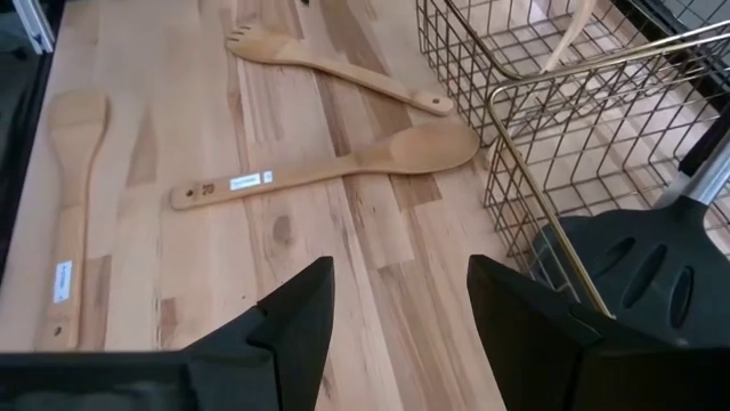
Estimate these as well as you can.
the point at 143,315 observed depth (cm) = 30.4
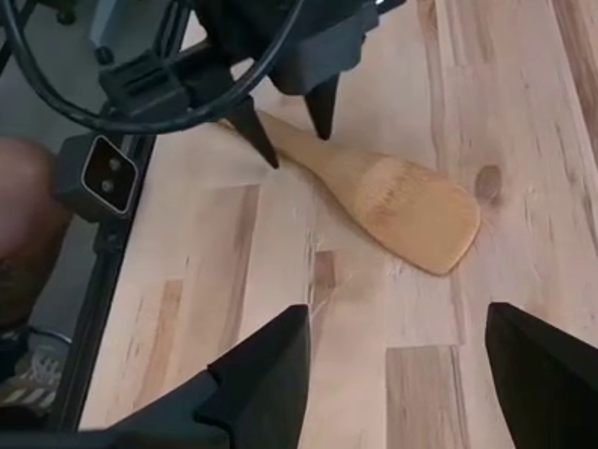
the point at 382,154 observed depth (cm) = 32.6
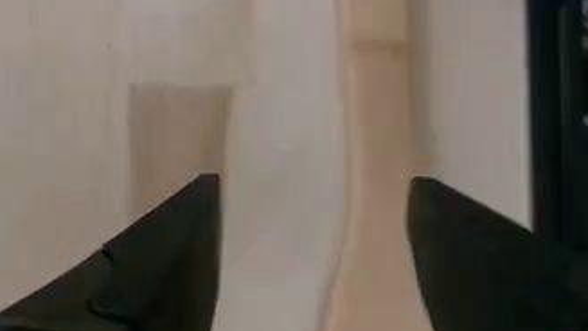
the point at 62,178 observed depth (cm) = 17.5
